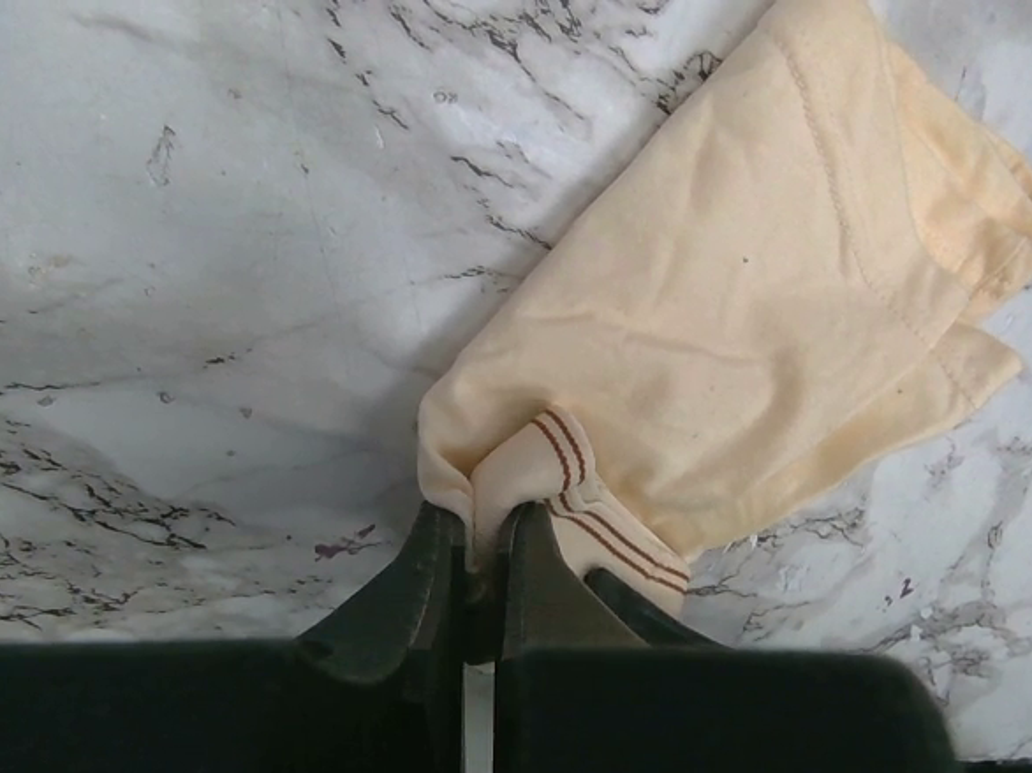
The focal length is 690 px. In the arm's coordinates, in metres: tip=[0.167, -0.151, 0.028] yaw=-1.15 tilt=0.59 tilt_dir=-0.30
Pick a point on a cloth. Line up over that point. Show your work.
Cloth: at (751, 324)
Spot straight below the gripper: (492, 518)
Gap right in the picture ≈ 0.068 m
Gap up in the picture ≈ 0.034 m
Picture right, in the arm's axes = (cos(yaw), sin(yaw)) = (cos(-1.15), sin(-1.15)) = (0.408, -0.913)
Picture up, in the arm's axes = (-sin(yaw), cos(yaw)) = (0.913, 0.408)
Move = gap right × picture right + gap up × picture up = 0.068 × (0.408, -0.913) + 0.034 × (0.913, 0.408) = (0.059, -0.048) m
New position = tip + move = (0.167, -0.151) + (0.059, -0.048) = (0.226, -0.199) m
Distance to move = √(0.059² + (-0.048)²) = 0.076 m
Lined up before moving (within 0.02 m)? 0.076 ≥ 0.02, so no
